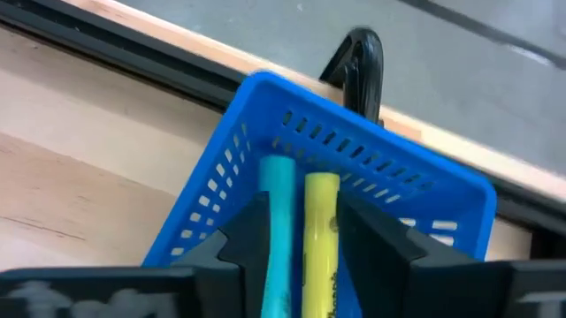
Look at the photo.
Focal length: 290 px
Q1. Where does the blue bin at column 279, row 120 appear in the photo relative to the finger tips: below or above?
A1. Above

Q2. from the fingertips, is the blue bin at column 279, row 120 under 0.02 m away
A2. Nope

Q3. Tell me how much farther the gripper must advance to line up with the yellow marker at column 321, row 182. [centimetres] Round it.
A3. 2 cm

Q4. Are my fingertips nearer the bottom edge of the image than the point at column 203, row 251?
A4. Nope

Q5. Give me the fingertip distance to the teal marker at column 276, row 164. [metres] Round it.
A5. 0.03 m

